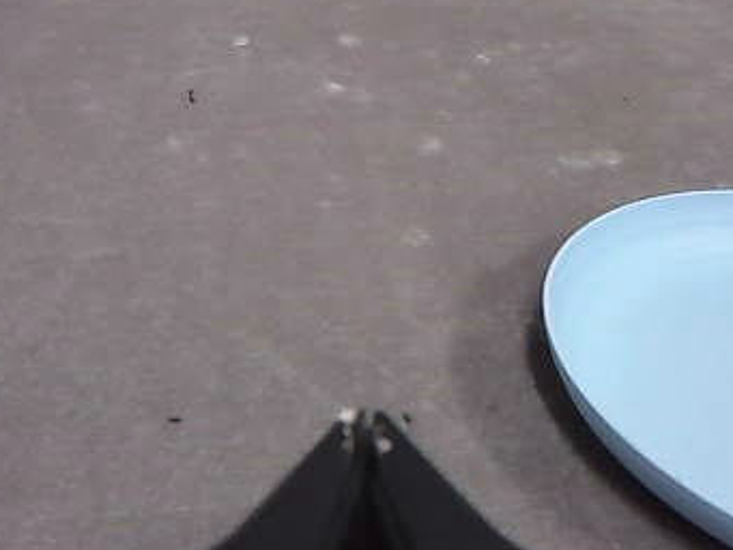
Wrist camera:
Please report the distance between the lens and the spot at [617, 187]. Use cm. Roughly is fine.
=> Looks like 45 centimetres.
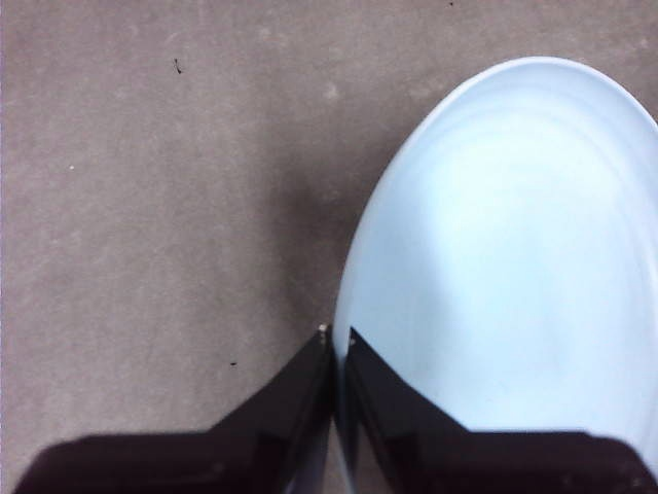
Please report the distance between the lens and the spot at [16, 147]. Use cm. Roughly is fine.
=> Looks like 39 centimetres.
